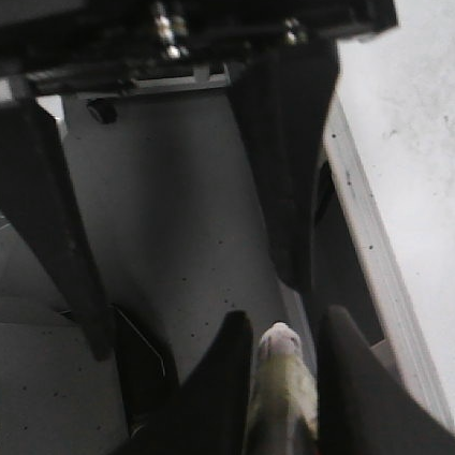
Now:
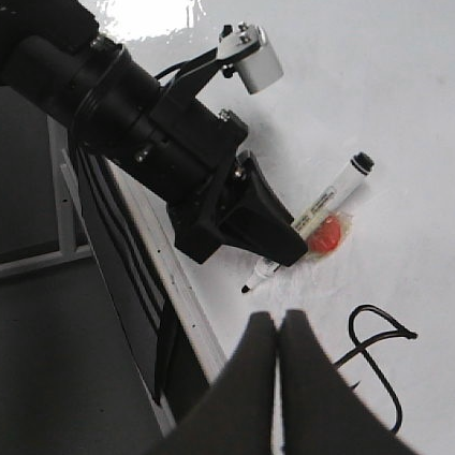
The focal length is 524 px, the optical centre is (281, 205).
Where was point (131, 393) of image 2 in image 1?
[248, 232]
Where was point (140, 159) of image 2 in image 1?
moved
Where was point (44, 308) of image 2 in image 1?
[174, 132]
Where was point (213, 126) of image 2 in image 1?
moved
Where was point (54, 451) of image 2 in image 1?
[174, 268]
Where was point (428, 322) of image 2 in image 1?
out of view
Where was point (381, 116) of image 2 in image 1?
out of view
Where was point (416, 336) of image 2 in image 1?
out of view
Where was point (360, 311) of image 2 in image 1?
out of view
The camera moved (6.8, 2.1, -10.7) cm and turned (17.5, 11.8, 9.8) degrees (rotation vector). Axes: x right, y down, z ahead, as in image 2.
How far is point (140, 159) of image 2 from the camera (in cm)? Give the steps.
Match in image 1: it moved, so can't triangulate
Depth ≈ 30.0 cm
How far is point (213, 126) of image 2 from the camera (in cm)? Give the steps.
Match in image 1: it moved, so can't triangulate
Depth ≈ 31.1 cm
